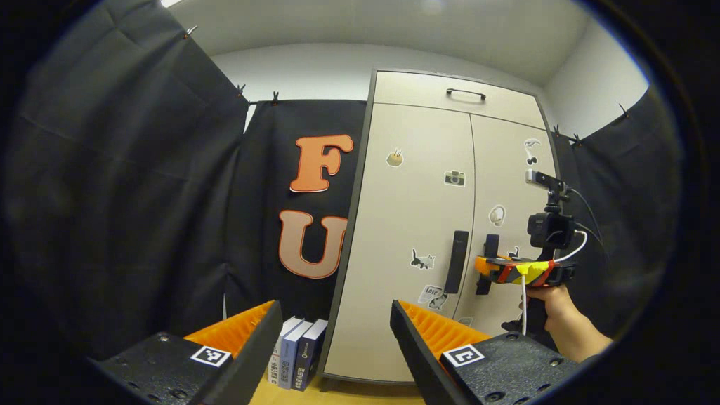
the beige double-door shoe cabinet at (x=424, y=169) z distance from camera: 493 millimeters
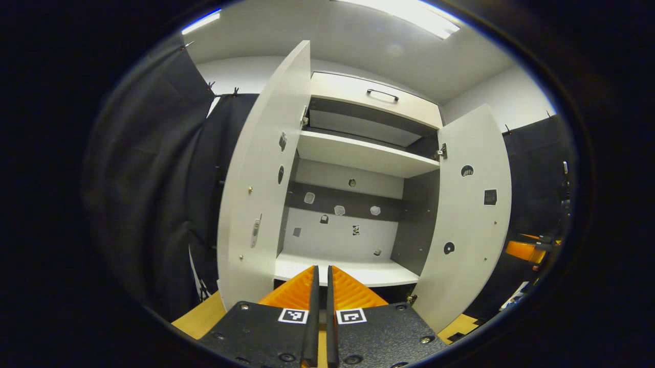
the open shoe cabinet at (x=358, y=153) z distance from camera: 519 millimeters
